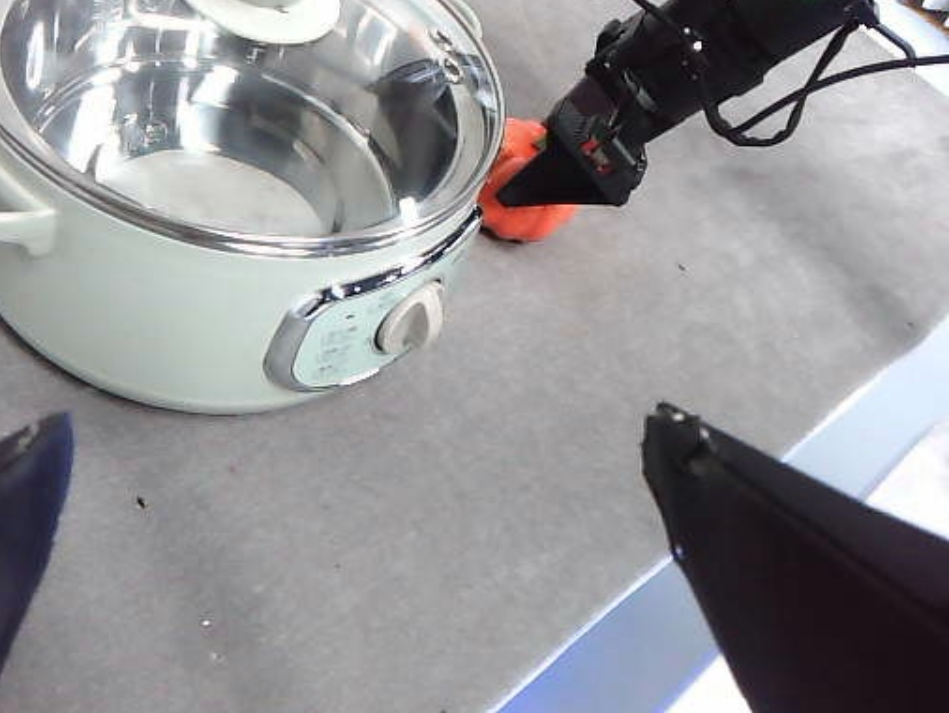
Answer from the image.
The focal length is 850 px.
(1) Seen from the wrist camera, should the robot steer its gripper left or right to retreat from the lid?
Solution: right
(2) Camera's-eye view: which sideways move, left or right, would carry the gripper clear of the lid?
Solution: right
